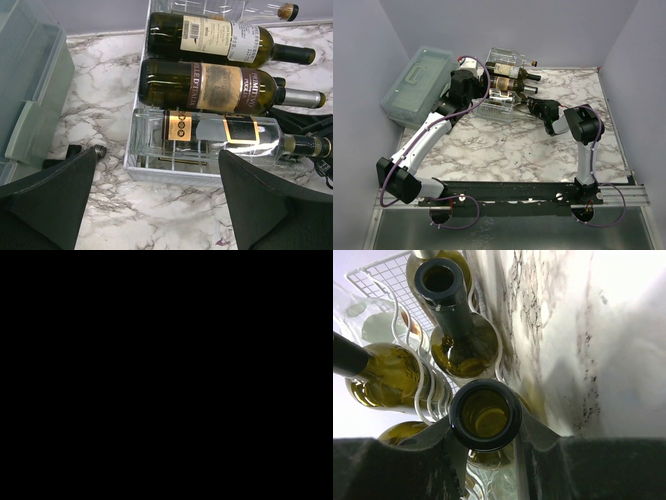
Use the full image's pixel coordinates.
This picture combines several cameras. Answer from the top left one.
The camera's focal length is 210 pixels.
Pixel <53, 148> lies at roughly 42.6cm from the camera.
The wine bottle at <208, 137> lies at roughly 26.9cm from the camera.
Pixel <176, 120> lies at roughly 26.9cm from the camera.
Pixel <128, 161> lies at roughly 28.5cm from the camera.
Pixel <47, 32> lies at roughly 38.0cm from the camera.
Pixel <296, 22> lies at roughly 58.9cm from the camera.
